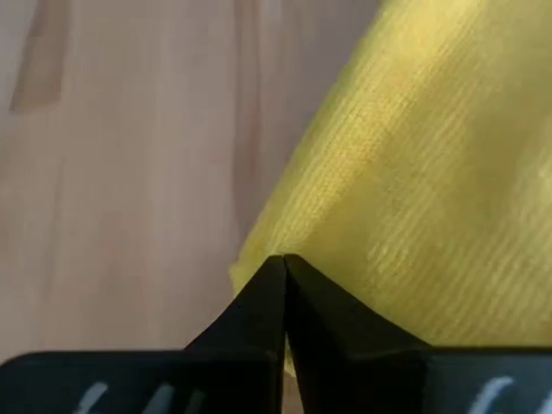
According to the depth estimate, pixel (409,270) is 10cm from the camera.
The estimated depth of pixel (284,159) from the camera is 12cm.
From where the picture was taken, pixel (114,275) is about 13cm away.
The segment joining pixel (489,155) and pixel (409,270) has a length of 4cm.
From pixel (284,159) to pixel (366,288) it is 5cm.
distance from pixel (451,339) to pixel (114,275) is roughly 11cm
